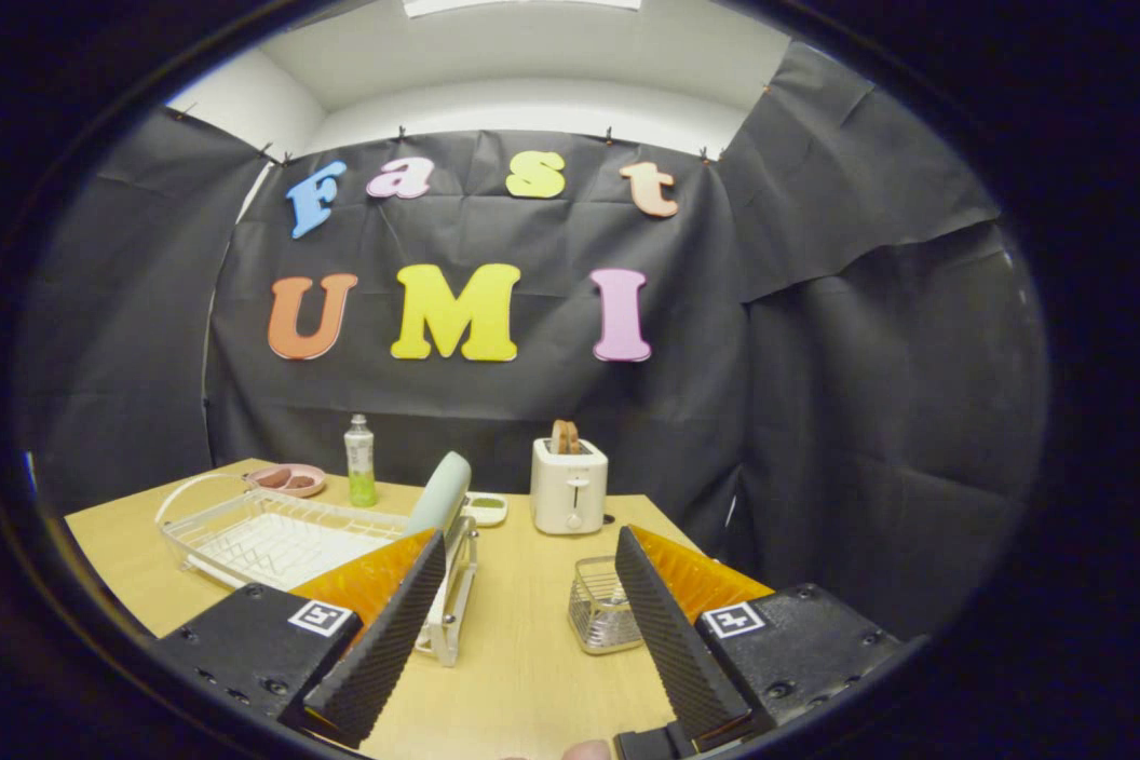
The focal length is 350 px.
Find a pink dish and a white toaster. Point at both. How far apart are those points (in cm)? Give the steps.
Pink dish: pixel (289, 478), depth ~ 67.5 cm
White toaster: pixel (569, 486), depth ~ 54.8 cm
Difference in the image plane ~ 67.1 cm
Depth difference = 67.5 - 54.8 = 12.7 cm
Straight-line distance = sqrt(difference in the image plane**2 + depth difference**2) = sqrt(67.1**2 + 12.7**2) = 68.3 cm
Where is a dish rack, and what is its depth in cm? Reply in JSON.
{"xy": [270, 537], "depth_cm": 37.2}
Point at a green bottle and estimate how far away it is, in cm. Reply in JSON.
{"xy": [361, 462], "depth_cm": 61.3}
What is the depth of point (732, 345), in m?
0.85
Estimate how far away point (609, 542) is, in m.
0.52
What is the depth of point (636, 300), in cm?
85.6
